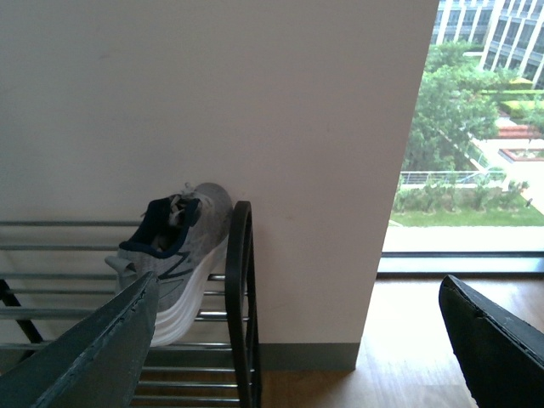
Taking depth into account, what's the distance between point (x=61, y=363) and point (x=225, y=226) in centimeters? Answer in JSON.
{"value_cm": 41.1}

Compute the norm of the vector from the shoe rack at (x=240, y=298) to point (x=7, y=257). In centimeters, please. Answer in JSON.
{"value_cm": 51.5}

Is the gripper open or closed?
It is open.

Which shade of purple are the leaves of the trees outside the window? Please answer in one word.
Green.

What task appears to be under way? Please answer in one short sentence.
The gripper appears to be handling a shoe at a metal rack.

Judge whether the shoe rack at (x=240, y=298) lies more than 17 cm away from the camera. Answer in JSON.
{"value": true}

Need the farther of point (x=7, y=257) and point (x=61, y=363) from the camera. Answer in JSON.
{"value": "point (x=7, y=257)"}

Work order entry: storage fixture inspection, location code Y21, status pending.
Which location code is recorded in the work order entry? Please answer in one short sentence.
The recorded location code is Y21.

